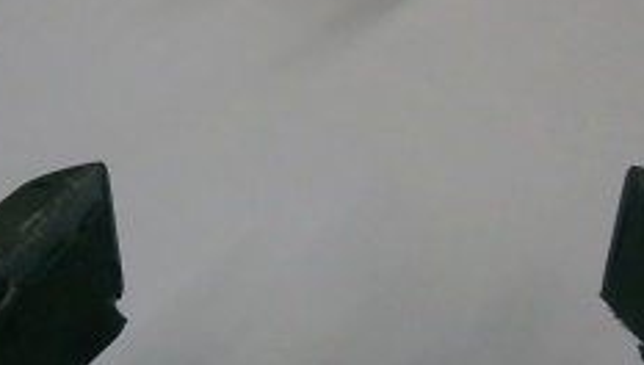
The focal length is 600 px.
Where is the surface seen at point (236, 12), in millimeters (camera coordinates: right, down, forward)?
(-37, -73, 265)

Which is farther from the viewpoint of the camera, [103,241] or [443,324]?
[443,324]

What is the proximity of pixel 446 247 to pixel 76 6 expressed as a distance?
0.716 feet

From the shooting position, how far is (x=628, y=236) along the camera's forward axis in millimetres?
91

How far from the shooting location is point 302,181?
0.186 m

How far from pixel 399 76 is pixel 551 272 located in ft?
0.314

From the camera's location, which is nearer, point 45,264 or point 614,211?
point 45,264

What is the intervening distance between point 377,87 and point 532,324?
0.104 m

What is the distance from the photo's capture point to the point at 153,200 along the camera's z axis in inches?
7.38

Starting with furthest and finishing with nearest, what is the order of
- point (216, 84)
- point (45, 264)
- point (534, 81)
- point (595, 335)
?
point (216, 84)
point (534, 81)
point (595, 335)
point (45, 264)

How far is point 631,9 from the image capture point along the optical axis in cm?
23.2

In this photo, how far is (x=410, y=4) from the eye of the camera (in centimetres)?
25.3

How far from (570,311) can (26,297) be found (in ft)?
0.398

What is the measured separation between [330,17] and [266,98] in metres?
0.055

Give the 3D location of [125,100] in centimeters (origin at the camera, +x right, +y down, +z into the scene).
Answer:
(-7.4, -3.0, 22.7)

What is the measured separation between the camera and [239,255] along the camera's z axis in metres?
0.167

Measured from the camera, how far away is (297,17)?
25.5 cm

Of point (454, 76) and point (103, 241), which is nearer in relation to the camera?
point (103, 241)

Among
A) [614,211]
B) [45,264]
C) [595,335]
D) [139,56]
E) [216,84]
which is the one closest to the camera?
[45,264]

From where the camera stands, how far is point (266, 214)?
178mm

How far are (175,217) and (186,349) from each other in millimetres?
47

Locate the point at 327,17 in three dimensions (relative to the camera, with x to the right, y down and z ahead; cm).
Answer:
(0.2, -6.7, 25.2)

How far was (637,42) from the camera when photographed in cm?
21.7
